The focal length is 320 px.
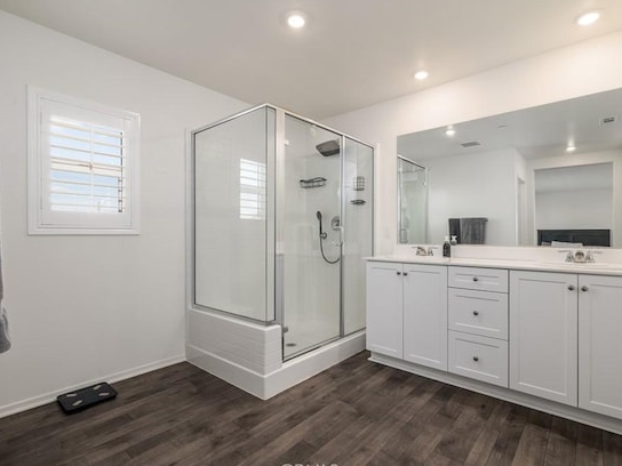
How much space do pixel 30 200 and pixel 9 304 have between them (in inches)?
26.5

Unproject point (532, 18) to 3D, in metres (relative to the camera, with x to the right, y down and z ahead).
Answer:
(1.42, -1.37, 2.03)

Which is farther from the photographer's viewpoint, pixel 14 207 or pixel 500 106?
pixel 500 106

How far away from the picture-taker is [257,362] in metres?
2.30

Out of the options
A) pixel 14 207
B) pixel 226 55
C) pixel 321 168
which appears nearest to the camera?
pixel 14 207

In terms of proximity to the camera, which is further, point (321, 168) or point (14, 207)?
point (321, 168)

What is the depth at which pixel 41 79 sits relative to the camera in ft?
7.46

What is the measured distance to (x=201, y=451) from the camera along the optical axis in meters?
1.71

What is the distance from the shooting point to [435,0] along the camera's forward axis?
1.92 metres

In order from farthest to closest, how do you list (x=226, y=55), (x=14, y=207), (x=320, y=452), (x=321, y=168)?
(x=321, y=168), (x=226, y=55), (x=14, y=207), (x=320, y=452)

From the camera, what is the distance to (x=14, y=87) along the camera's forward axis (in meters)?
2.17

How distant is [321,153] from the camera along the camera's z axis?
316 centimetres

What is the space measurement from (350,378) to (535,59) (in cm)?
286

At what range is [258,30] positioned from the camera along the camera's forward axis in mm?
2250

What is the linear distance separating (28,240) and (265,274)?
1563 millimetres

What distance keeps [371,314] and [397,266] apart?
513 mm

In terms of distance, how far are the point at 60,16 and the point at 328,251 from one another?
103 inches

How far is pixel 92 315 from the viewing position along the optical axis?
8.08ft

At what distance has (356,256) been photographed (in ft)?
11.0

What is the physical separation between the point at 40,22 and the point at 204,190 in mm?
1497

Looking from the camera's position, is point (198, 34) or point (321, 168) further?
point (321, 168)

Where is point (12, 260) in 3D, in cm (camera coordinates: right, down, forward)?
(-189, 18, 213)

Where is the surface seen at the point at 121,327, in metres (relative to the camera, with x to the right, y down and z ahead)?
(-1.49, 0.75, 2.61)
